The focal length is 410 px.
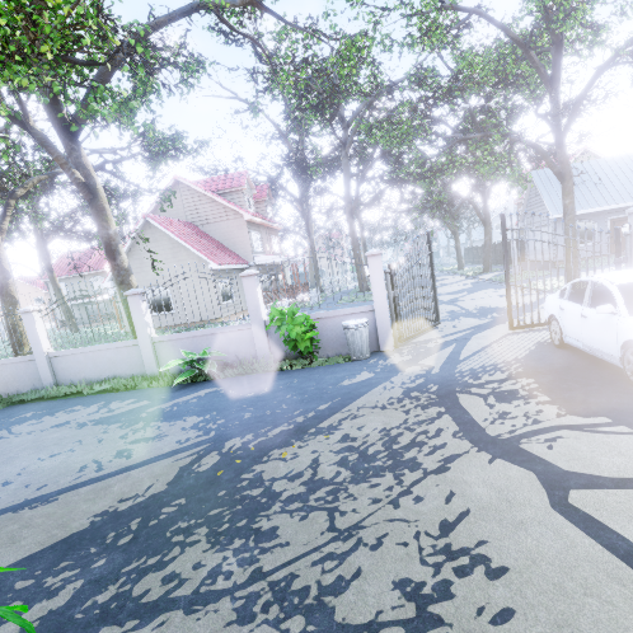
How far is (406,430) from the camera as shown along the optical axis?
535 centimetres

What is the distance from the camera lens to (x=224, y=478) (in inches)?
193

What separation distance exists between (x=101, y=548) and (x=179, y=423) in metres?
3.51

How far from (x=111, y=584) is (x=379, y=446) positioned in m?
3.08

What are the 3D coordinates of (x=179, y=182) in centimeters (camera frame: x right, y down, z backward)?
(-892, -869, -2839)

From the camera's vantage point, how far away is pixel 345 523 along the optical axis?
11.7 feet

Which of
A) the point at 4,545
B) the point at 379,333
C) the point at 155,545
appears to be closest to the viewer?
the point at 155,545

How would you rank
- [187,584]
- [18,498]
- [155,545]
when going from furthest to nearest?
[18,498] > [155,545] > [187,584]

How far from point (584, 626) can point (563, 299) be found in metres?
6.76

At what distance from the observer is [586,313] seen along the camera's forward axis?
6.63 meters

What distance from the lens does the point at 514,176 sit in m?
13.6

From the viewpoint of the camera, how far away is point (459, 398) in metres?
6.17

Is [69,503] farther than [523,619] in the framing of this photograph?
Yes

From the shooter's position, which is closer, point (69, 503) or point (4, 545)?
point (4, 545)

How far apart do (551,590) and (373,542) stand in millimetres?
1340

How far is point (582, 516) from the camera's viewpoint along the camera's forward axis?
3060 millimetres

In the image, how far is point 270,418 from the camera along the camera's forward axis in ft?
22.3

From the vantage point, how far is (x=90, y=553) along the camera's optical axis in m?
3.85

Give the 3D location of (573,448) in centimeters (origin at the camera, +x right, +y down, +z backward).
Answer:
(278, 143, -412)

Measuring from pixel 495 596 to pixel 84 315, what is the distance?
5753 cm

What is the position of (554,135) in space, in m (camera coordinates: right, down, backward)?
(9.51, -7.13, -16.32)

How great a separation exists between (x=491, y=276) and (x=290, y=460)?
89.4ft

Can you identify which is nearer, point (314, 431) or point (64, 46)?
point (314, 431)
